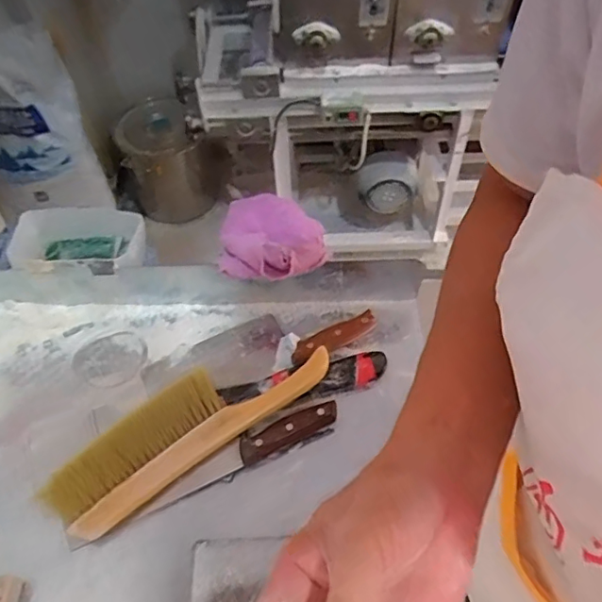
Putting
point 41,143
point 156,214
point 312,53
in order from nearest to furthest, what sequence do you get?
point 312,53 < point 41,143 < point 156,214

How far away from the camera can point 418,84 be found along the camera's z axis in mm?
1414

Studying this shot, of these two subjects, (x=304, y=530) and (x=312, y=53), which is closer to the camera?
(x=304, y=530)

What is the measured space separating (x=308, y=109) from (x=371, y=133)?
215mm

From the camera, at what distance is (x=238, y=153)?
7.741 ft

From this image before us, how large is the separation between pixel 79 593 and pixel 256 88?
124.3 centimetres

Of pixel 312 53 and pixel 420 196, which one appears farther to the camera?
pixel 420 196

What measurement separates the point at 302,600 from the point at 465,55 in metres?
1.389

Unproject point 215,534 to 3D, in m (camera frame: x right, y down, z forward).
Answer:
(-0.092, 0.251, 0.600)

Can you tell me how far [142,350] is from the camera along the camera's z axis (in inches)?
29.95

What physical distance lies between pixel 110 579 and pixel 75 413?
207 millimetres

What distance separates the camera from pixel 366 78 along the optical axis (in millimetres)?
1415

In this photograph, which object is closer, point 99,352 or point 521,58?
point 521,58

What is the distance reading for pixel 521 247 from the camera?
270 millimetres

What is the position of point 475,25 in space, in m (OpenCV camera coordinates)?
(0.412, -0.653, 1.322)

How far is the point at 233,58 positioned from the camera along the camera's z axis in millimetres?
1831

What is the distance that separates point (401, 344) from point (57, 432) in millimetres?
455

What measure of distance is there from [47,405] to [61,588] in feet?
0.719

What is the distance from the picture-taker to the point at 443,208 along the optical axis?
71.45 inches

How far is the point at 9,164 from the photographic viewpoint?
173.5 cm

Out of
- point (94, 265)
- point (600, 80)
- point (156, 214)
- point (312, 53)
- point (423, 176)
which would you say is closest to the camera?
point (600, 80)

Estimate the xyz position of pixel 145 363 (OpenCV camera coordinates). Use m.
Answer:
(-0.207, 0.084, 0.745)

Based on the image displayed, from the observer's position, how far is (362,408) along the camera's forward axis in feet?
2.294
